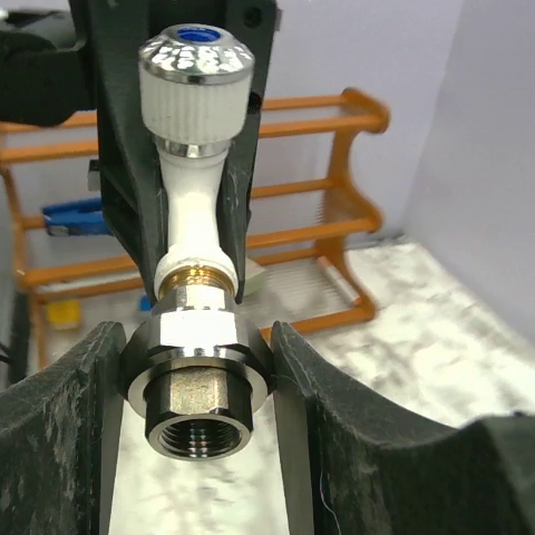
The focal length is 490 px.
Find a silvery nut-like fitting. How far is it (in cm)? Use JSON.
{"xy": [197, 370], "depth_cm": 12.2}
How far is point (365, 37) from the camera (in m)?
0.739
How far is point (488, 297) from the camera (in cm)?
79.0
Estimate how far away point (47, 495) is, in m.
0.076
